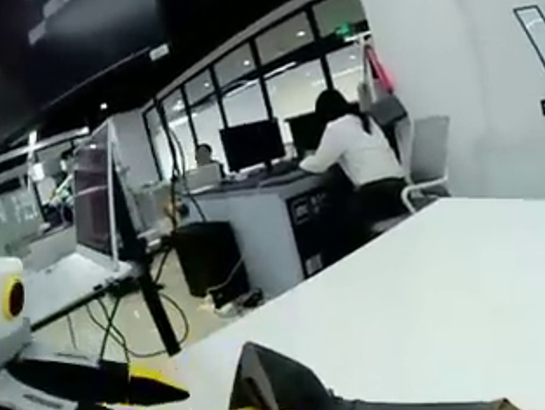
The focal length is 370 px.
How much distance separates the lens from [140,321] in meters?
2.596

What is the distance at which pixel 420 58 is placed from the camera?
2214mm

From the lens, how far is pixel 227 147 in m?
2.749

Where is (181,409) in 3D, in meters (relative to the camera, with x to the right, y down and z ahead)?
(-0.107, 0.237, 0.374)

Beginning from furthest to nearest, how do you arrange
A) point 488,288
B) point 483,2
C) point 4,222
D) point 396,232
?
point 4,222 → point 483,2 → point 396,232 → point 488,288

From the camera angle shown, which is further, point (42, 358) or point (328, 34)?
point (328, 34)

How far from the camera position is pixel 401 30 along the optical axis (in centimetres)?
224.7

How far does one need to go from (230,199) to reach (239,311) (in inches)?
28.97

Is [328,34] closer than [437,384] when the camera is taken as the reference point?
No

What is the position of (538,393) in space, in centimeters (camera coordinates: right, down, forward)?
(25.7, 17.0, 24.7)

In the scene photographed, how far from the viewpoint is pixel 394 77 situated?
240.0cm

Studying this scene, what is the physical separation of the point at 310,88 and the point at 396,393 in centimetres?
388.1

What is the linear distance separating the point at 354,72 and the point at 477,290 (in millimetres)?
3368

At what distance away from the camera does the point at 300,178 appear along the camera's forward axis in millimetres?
2148

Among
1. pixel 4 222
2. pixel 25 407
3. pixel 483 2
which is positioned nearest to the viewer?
pixel 25 407

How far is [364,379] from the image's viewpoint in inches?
14.16

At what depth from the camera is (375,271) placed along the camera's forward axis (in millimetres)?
635

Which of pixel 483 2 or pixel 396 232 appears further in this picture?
pixel 483 2

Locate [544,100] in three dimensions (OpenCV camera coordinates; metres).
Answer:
(1.760, -0.736, 1.852)

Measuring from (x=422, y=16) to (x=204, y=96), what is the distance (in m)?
3.674

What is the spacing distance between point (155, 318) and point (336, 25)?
3497 millimetres

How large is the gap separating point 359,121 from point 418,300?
1689 millimetres

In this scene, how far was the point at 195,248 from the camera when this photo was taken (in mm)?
2515
